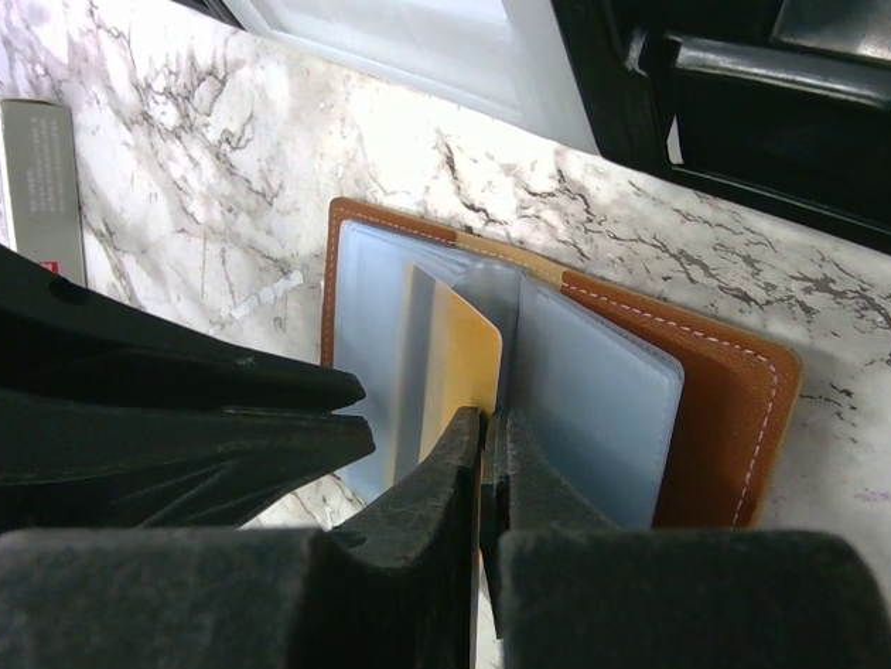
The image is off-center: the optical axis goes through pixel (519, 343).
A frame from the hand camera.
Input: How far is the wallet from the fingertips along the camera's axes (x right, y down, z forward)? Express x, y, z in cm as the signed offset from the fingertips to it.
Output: (3.3, -0.8, -2.5)
